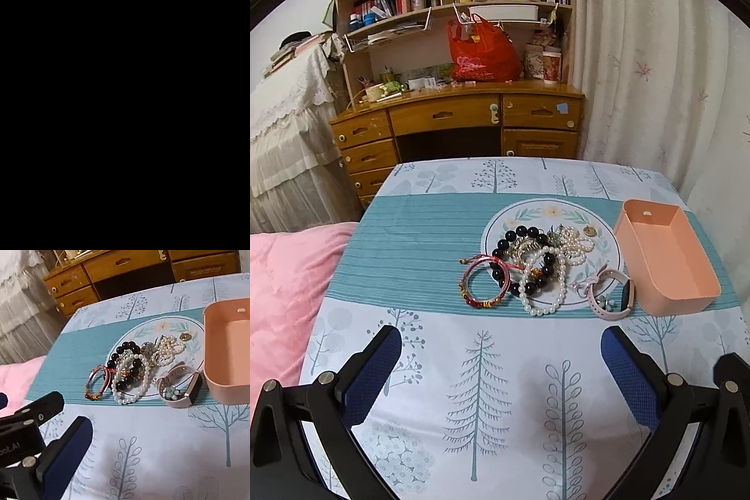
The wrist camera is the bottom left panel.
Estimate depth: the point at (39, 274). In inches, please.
approx. 50.0 in

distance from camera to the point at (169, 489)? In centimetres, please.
approx. 20.9 cm

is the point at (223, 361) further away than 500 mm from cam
no

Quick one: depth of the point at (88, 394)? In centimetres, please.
approx. 36.5 cm

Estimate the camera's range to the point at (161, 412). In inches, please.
approx. 11.0 in

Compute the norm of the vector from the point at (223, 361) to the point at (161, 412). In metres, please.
approx. 0.120 m

